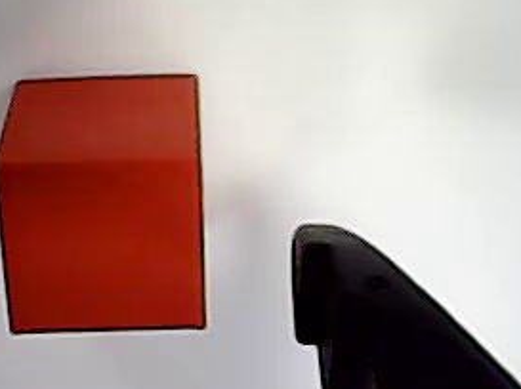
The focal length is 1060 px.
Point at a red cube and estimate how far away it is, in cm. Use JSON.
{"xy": [96, 164], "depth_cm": 10.0}
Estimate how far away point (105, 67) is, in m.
0.116
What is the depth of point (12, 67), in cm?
11.7
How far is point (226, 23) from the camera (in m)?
0.113
